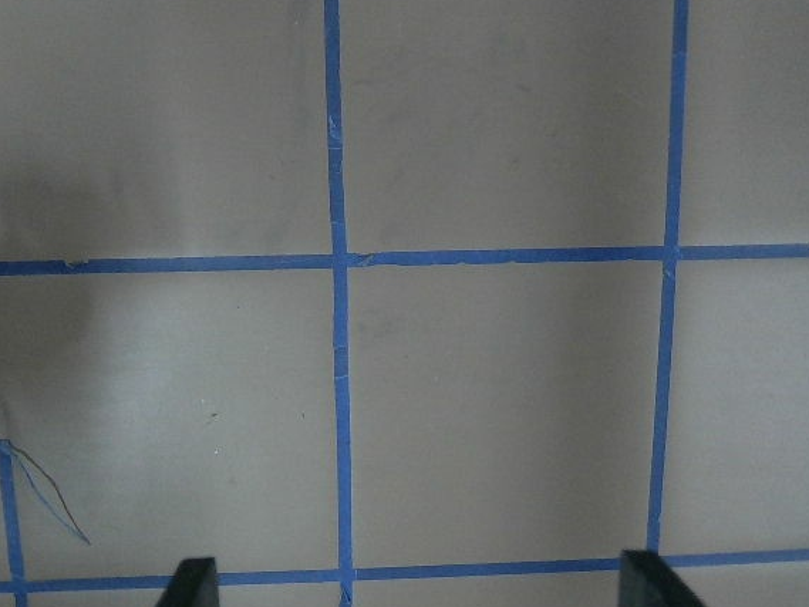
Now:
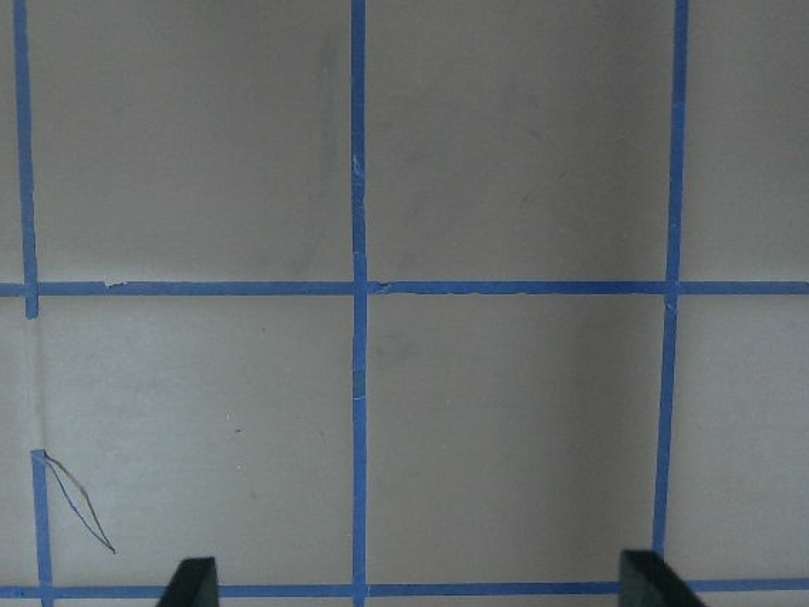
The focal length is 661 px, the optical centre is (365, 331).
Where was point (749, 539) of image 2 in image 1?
[748, 512]
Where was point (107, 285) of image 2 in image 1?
[67, 263]
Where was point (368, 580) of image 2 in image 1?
[355, 564]
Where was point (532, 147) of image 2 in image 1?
[521, 104]
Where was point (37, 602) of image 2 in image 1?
[10, 596]
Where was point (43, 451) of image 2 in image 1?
[8, 441]
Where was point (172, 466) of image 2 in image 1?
[146, 454]
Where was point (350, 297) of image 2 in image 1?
[329, 271]
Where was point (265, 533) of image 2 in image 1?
[246, 520]
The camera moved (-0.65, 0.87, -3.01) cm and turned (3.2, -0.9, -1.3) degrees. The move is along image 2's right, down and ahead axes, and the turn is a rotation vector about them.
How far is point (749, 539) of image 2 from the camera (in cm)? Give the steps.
In image 1: (748, 512)
Lens distortion: small
With the camera's turn undone = (748, 512) rotated by (-3.2, 0.9, 1.3) degrees = (764, 563)
Disparity in y = 563 − 539 = 24 px
Pixels from centre = 563 − 331 = 232 px
Depth = (focal length × move down − pixels from centre × move ahead) ÷ disparity = (661 × 0.87 − 232 × (-3.01)) ÷ 24 = (575.07 − (-698.32)) ÷ 24 = 1273.39 ÷ 24 = 53.1 cm
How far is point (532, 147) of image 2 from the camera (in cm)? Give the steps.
In image 1: (521, 104)
Lens distortion: small
With the camera's turn undone = (521, 104) rotated by (-3.2, 0.9, 1.3) degrees = (534, 147)
Disparity in x = 534 − 532 = 2 px, too small to triangulate
Depth by eye ≈ 49.3 cm
